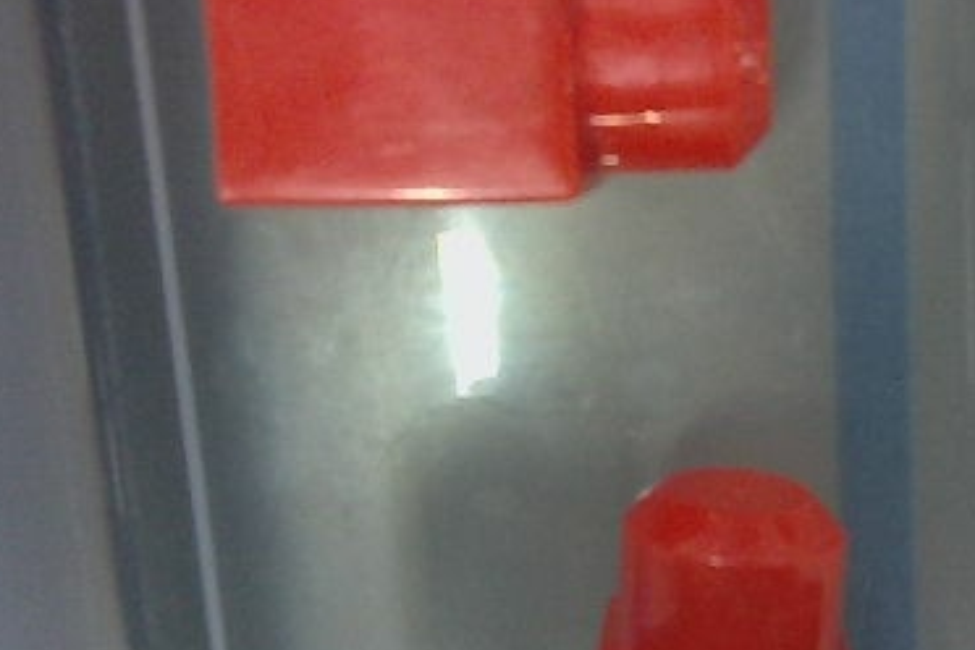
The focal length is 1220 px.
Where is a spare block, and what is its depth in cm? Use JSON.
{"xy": [467, 48], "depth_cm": 11.8}
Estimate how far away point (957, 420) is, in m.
0.16
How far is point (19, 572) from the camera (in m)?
0.16
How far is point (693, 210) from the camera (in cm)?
15.6
